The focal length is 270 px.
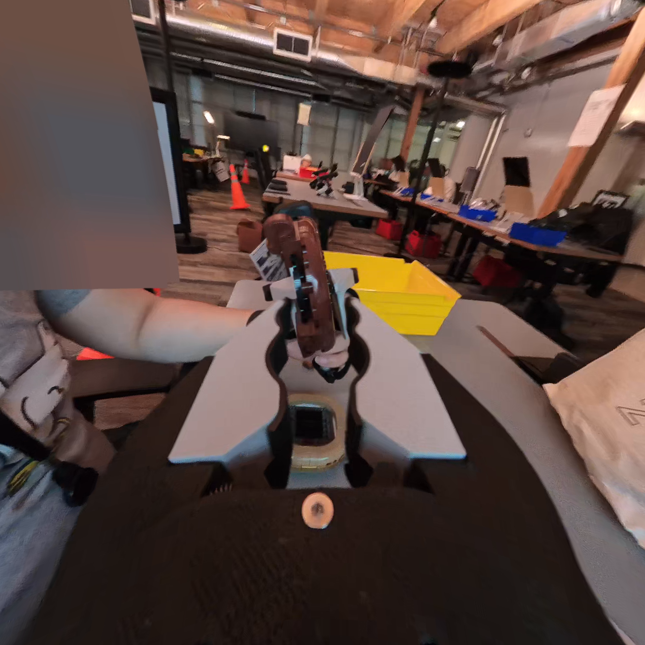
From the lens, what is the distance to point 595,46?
429.3 cm

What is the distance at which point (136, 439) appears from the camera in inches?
2.63

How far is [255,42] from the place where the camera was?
4.662 meters

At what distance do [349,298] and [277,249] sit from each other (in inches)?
1.72

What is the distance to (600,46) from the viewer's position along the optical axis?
4.223 metres

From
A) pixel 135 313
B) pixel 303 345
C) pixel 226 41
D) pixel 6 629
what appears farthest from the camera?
pixel 226 41

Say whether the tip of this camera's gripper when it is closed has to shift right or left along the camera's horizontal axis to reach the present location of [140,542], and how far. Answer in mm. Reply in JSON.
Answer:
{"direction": "left", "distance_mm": 30}

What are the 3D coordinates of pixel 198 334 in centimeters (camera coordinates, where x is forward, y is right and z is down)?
(37.0, -17.0, 1.7)

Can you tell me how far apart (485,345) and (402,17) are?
19.771 ft

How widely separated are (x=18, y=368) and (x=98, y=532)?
0.299 metres

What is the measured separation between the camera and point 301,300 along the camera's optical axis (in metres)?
0.133

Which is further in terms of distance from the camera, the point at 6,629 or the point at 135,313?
the point at 135,313

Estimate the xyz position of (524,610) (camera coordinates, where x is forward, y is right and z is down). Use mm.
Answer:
(39, 29, 42)

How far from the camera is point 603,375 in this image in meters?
0.380

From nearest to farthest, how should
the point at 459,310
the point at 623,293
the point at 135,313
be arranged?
the point at 135,313 < the point at 459,310 < the point at 623,293

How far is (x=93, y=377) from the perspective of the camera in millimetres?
467

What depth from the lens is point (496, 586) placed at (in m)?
0.041

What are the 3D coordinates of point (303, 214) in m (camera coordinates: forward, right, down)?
(0.291, -0.020, -0.116)

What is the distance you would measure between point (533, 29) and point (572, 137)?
7.052ft

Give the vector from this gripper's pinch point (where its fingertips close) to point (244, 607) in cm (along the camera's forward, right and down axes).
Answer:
(-11.3, -1.0, 5.5)

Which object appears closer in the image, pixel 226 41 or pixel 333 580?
pixel 333 580

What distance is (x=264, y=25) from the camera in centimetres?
486.0

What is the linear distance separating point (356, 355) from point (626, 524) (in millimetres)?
399

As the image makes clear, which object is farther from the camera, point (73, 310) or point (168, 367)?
point (168, 367)

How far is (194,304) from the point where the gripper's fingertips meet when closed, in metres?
0.309

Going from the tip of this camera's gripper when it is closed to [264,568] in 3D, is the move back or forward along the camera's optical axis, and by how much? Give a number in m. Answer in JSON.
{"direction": "back", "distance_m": 0.110}

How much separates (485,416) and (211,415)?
0.241 feet
